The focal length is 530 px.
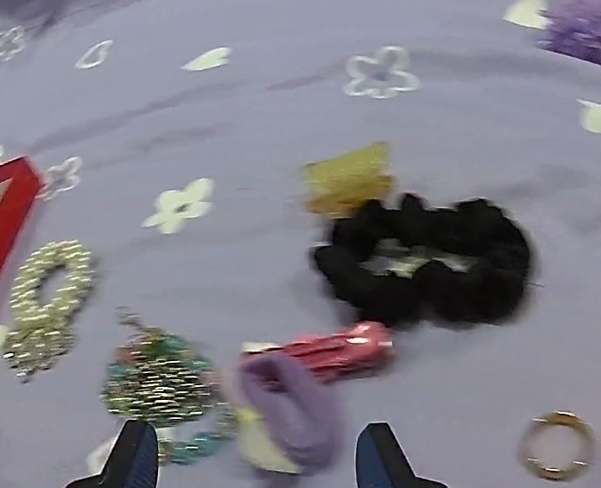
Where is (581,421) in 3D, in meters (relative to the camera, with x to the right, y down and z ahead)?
(0.095, 0.056, 0.153)

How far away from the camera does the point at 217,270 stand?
0.826 ft

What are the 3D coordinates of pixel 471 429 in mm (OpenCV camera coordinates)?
(59, 61, 165)

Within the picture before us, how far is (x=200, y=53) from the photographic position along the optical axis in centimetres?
39.7

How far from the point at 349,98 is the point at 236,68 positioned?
3.93 inches

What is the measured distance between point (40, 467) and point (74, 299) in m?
0.095

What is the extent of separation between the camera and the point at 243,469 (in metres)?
0.176

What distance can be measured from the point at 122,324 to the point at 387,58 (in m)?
0.223

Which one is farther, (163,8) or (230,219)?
(163,8)

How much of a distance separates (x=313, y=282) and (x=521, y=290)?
0.089 metres

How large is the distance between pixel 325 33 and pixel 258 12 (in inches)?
3.10

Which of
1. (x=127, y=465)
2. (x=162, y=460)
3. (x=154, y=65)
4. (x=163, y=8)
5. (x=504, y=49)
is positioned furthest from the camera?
(x=163, y=8)

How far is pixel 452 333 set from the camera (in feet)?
0.639

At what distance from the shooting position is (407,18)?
35.9 cm

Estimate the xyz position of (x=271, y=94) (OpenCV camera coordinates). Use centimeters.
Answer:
(-1.7, -9.7, 33.5)

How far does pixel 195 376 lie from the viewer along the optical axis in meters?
0.212

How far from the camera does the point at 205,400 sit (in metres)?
0.203

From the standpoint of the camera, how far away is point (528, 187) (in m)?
0.228

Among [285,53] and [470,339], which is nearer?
[470,339]

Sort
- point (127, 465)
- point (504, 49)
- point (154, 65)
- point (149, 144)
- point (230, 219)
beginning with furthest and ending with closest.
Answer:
point (154, 65), point (149, 144), point (504, 49), point (230, 219), point (127, 465)

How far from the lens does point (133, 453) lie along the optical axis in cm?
9.8

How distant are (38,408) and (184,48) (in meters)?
0.304
